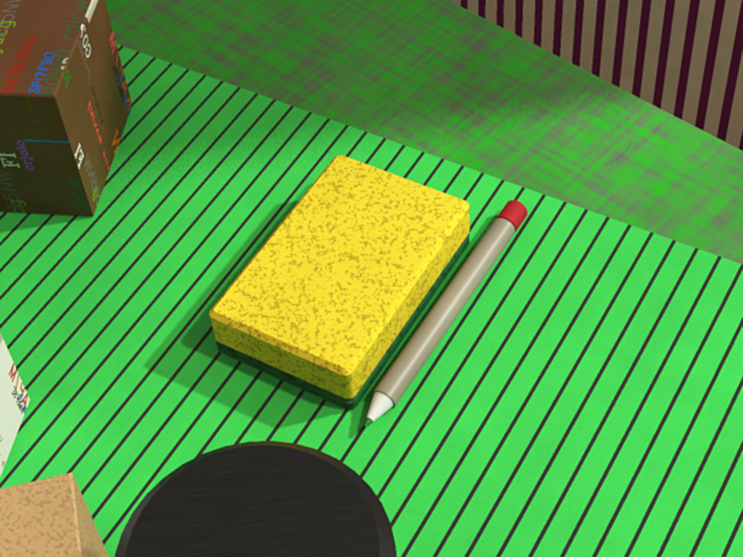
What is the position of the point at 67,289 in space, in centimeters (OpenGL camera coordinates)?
(-12.4, -0.4, -55.9)

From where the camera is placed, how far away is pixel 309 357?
19.65 inches

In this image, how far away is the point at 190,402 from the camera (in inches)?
20.41

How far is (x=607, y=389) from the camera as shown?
511 mm

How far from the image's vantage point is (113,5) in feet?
2.220

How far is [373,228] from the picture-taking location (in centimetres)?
53.6

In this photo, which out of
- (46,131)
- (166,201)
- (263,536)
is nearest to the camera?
(263,536)

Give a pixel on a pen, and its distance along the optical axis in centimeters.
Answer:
(445, 311), 52.7 centimeters

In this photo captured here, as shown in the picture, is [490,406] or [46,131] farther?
[46,131]

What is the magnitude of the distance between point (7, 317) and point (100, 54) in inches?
4.69

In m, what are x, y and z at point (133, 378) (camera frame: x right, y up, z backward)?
(-0.092, -0.039, -0.528)

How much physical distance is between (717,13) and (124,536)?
0.687 metres

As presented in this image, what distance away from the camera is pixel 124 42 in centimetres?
65.8

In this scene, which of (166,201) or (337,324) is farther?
(166,201)

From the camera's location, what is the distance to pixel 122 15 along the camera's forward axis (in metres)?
0.671

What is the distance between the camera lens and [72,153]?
1.818 feet

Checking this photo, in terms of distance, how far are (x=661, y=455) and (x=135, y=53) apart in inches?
12.59

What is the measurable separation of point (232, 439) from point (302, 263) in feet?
0.240
